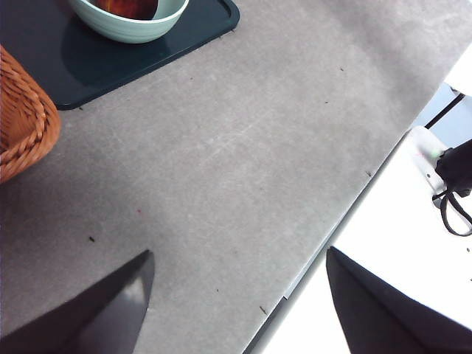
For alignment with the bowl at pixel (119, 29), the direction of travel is left.
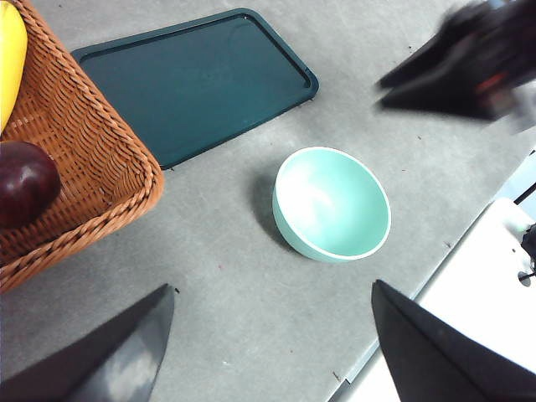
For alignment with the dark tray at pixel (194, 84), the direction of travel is left.
